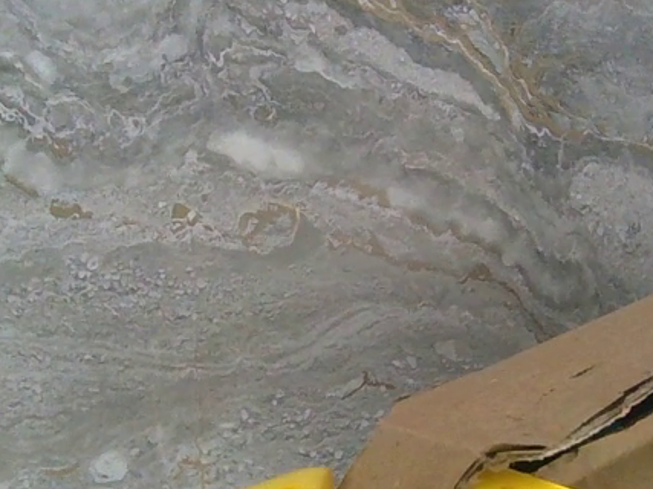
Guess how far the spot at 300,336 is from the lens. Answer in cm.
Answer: 21.6
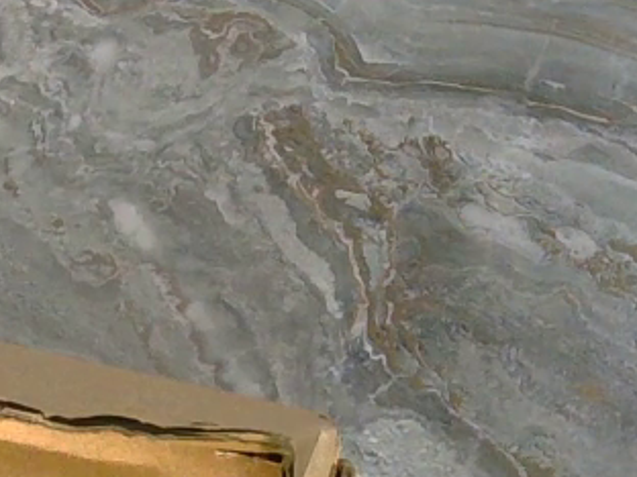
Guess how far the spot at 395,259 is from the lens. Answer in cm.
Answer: 33.1
